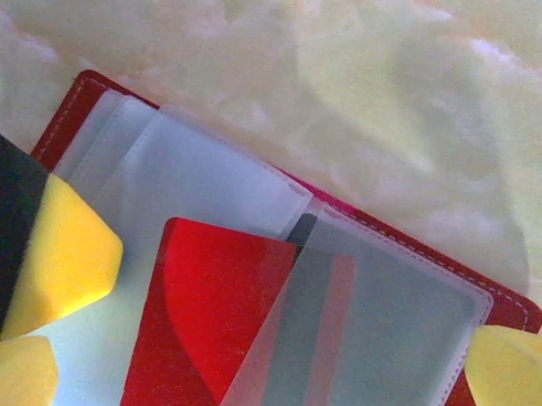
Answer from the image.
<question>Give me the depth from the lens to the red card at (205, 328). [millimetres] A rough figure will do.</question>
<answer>approximately 118 mm</answer>
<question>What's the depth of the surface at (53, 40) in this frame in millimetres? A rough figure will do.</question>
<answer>approximately 148 mm</answer>
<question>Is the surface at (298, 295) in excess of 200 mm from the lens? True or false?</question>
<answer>false</answer>
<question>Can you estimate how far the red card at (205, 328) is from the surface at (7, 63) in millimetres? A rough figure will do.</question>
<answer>approximately 119 mm</answer>
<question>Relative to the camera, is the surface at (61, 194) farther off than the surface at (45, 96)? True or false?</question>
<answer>false</answer>
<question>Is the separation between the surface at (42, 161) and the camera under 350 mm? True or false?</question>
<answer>true</answer>
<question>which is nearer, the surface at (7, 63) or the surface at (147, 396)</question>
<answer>the surface at (147, 396)</answer>
